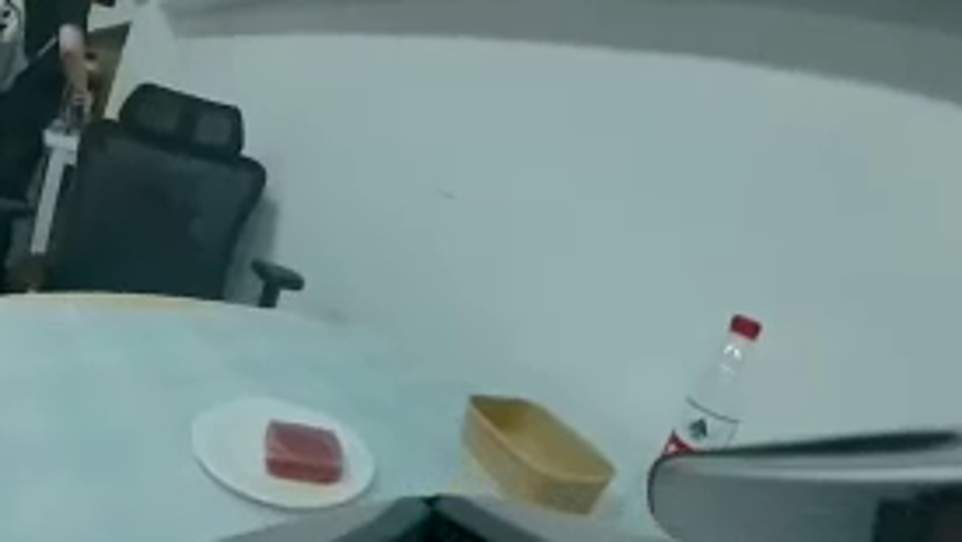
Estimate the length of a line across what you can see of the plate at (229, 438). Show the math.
True size ≈ 15.2 cm
Edge pixels: (195, 433), (372, 477)
Size in the image = √((372 - 195)² + (477 - 433)²) = 182 px
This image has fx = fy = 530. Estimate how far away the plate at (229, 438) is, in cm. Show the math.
Depth = focal length · true size / size in the image = 530 · 15.2 / 182 = 44.3 cm
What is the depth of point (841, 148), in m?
0.586
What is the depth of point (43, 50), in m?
1.640
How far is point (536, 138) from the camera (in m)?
0.950
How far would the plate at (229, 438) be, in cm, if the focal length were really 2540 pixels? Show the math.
Depth = focal length · true size / size in the image = 2540 · 15.2 / 182 = 212.1 cm
